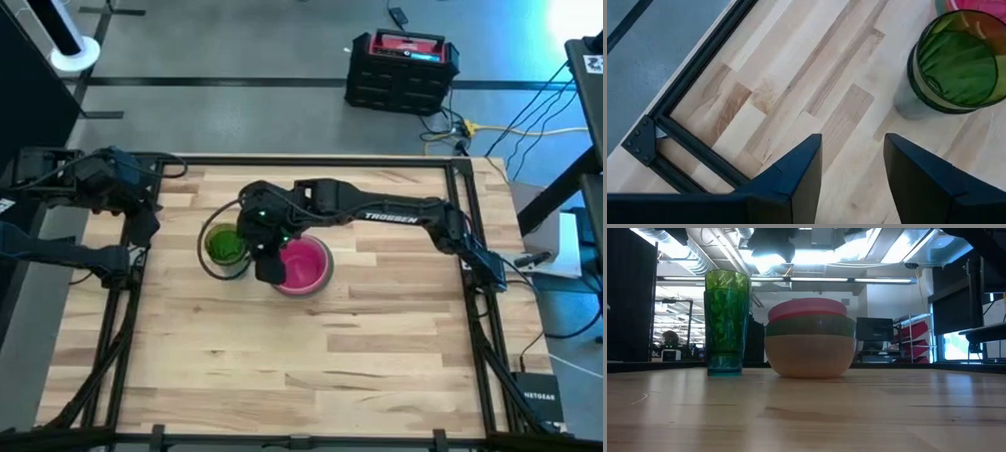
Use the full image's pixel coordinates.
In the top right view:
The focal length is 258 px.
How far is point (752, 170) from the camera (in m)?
0.409
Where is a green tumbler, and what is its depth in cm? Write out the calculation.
Location: (965, 58)
Edges: (948, 12), (979, 107)
Apparent size = √((979 - 948)² + (107 - 12)²) = 100 px
Real size ≈ 9.3 cm
Depth = focal length × real size / apparent size = 258 × 9.3 / 100 = 24.0 cm
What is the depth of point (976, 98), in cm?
24.1
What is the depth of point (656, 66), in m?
1.365
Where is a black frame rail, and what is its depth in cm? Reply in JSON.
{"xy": [677, 89], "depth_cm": 43.4}
